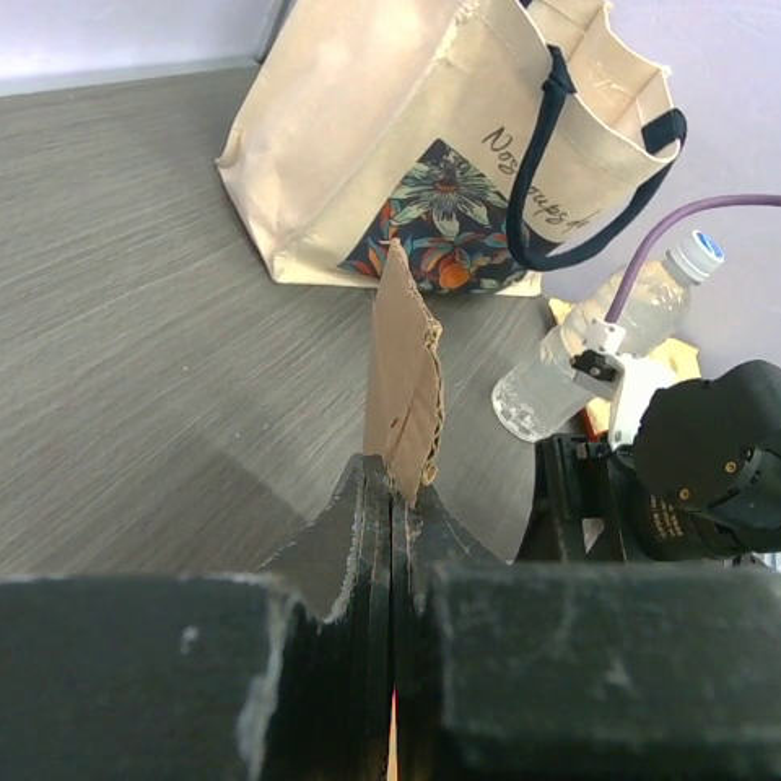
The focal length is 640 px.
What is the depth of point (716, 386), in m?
0.260
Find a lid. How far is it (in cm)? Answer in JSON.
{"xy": [697, 253], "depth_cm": 42.7}
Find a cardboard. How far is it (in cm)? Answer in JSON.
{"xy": [404, 389], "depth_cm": 13.1}
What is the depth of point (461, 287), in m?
0.585
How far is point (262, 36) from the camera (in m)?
0.761
